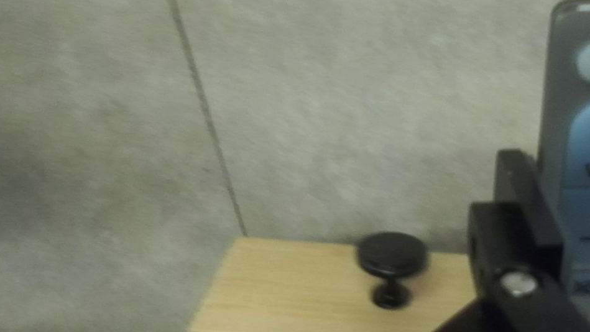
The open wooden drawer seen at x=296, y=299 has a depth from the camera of 29 centimeters.
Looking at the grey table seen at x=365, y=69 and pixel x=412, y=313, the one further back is the grey table seen at x=365, y=69.
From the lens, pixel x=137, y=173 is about 43 centimeters away.
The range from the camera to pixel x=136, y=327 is 50 centimeters.
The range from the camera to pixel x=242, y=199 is 43 centimeters.
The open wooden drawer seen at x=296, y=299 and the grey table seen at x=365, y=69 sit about 14 centimeters from each other.
